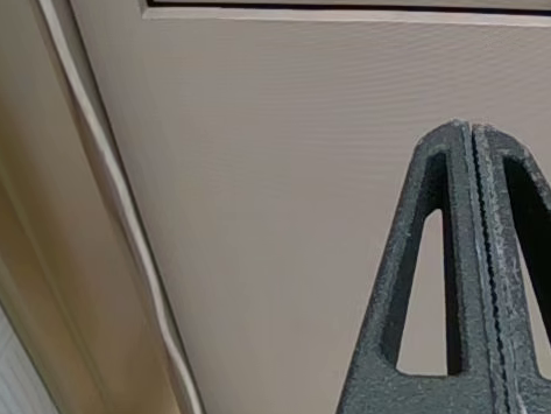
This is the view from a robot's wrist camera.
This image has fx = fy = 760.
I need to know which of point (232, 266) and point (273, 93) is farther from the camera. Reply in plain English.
From the camera's viewpoint, the farther of point (232, 266) and point (273, 93) is point (232, 266).
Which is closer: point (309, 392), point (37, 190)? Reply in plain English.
Looking at point (309, 392) and point (37, 190), what sits nearer the lens is point (37, 190).
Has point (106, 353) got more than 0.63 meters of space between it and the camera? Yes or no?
yes
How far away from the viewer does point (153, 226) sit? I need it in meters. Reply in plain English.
Point (153, 226) lies at roughly 0.729 meters from the camera.
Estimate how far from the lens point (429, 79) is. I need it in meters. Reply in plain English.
From the viewpoint of this photo, point (429, 79) is 0.556 meters away.
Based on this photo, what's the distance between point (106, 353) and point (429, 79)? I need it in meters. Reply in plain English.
The distance separating point (106, 353) and point (429, 79) is roughly 0.438 meters.
